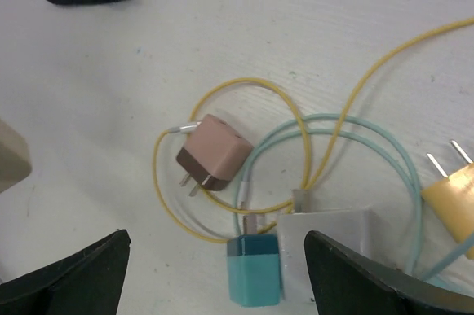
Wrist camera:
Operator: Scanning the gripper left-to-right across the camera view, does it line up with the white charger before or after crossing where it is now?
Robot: after
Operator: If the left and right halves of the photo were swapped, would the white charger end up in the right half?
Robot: no
